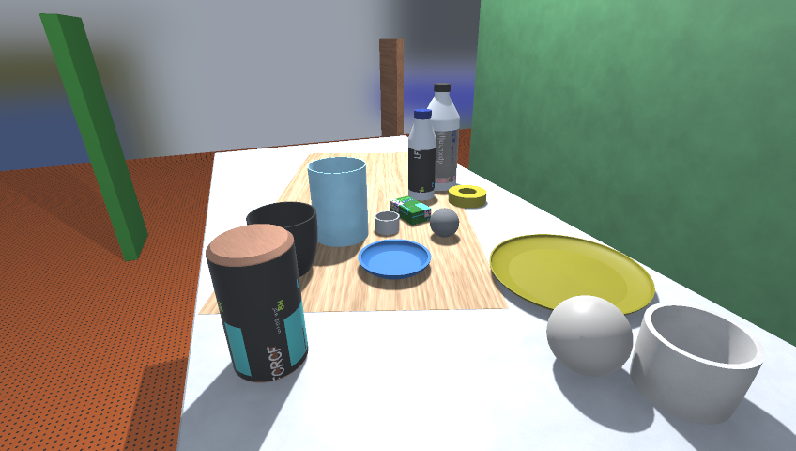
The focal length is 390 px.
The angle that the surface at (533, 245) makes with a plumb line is 76°.
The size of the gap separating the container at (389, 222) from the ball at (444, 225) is 47 millimeters.
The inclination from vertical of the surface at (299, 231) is 1°.
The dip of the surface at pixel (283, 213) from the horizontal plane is 88°.
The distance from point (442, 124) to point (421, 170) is 93 millimeters.
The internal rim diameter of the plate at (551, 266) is 179 millimeters.
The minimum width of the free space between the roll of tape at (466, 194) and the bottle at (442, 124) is 30 millimeters.
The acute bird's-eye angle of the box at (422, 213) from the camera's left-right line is 57°.
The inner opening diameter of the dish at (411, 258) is 84 millimeters.
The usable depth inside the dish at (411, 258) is 11 millimeters.
